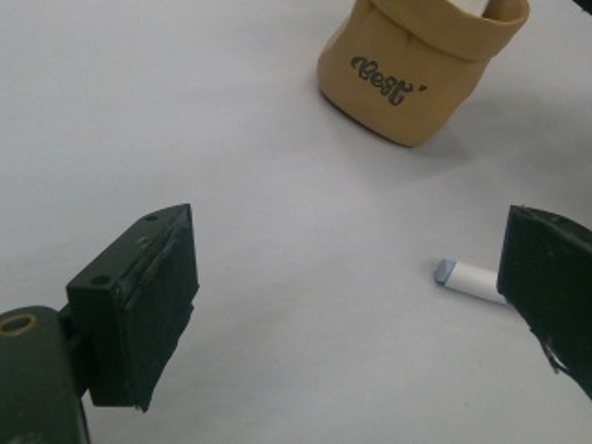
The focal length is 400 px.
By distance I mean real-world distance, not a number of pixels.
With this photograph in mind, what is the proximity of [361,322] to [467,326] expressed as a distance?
0.05 m

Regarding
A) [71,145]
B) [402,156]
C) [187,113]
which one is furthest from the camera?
[402,156]

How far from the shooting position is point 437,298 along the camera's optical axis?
0.565 feet

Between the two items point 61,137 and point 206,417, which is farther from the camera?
point 61,137

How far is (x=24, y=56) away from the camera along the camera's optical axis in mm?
192

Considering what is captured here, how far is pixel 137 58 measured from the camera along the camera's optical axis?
21.2cm

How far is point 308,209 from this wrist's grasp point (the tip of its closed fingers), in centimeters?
7.2

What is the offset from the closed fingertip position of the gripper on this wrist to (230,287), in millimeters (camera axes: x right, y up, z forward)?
(-37, -23, 40)

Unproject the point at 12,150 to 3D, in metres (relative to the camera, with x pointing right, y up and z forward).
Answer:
(-0.112, 0.028, 0.161)

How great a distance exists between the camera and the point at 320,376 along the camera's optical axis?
0.14m

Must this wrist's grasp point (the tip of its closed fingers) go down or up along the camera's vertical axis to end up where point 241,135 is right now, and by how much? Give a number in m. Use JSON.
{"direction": "up", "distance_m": 0.044}

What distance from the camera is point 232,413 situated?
0.13m

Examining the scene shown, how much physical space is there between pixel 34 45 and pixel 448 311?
23.1cm

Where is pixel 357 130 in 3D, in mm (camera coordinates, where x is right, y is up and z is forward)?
(35, 51, 224)

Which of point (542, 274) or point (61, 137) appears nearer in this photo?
point (542, 274)

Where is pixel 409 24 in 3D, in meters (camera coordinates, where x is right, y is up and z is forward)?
(0.050, 0.087, 0.175)

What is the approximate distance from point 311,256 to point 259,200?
34 mm

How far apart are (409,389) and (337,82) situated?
153mm

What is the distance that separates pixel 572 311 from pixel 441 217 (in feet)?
0.43

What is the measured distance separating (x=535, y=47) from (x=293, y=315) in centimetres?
36.1

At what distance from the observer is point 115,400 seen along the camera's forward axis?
0.222 feet

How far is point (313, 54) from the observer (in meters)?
0.26

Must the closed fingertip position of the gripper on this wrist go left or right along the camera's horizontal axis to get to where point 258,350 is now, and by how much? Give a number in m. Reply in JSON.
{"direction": "left", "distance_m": 0.026}

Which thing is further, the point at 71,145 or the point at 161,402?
the point at 71,145

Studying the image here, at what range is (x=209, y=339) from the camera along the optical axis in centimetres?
13.8

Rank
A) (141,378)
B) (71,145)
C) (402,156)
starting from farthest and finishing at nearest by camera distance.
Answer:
(402,156), (71,145), (141,378)

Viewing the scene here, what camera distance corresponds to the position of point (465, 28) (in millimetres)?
167
